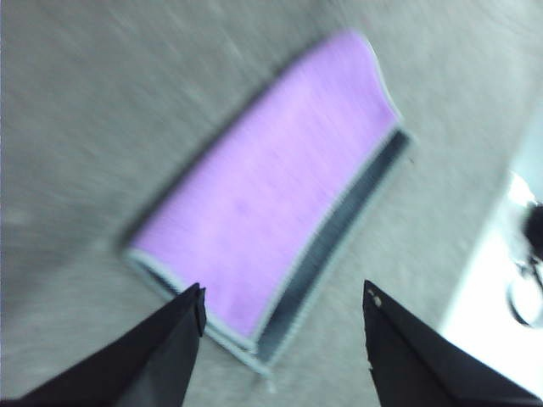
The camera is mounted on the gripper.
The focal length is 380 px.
**Question:** From the pale floor near column 501, row 281, how far is the clothes near column 271, row 195?
**Answer:** About 31.4 cm.

**Question:** From pixel column 55, row 257, how far is pixel column 514, row 92?
**Answer:** About 55.6 cm.

**Question:** From pixel column 292, row 333, how far is pixel column 523, row 242?
**Answer:** About 35.4 cm.

**Question:** From pixel column 375, row 52, how far is pixel column 155, row 154?
**Answer:** About 24.4 cm.

**Question:** quick check: the clothes near column 271, row 195 or pixel column 514, row 92 closer to cam?
**Answer:** The clothes near column 271, row 195.

**Question:** How much depth separates pixel column 292, row 333 from the pale floor near column 501, row 281?
**Answer:** About 16.5 cm.

**Question:** Relative to pixel column 55, row 257, how far back does pixel column 155, row 154 sit?
**Answer:** About 3.6 cm.

